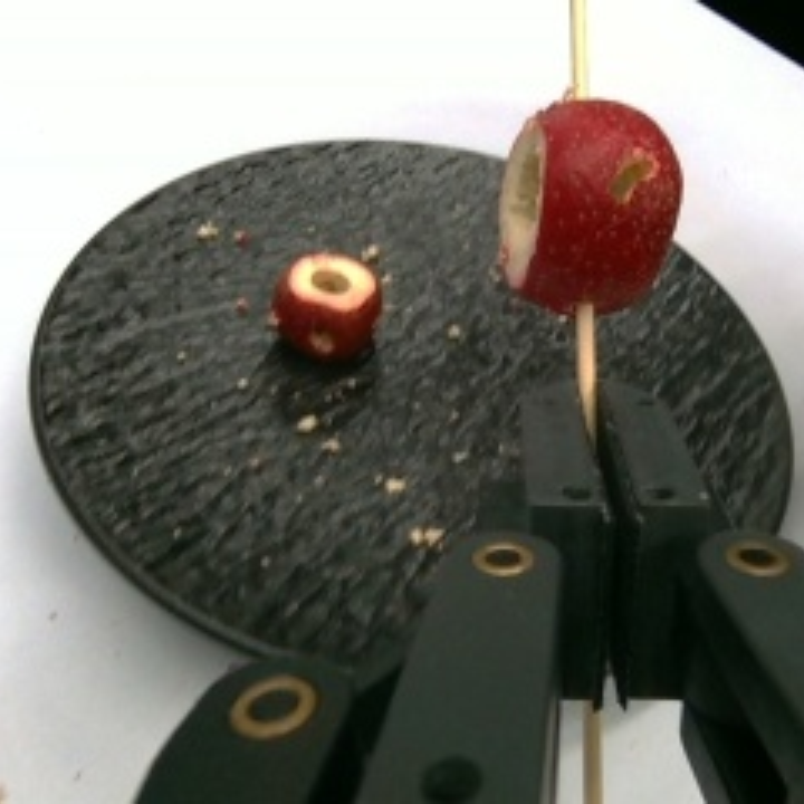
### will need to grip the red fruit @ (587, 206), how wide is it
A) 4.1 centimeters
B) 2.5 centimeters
B

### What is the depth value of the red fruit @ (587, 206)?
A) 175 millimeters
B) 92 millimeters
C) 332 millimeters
B

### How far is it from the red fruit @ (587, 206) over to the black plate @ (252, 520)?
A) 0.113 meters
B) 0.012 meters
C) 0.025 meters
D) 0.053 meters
A

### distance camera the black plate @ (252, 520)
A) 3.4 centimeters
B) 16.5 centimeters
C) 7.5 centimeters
B

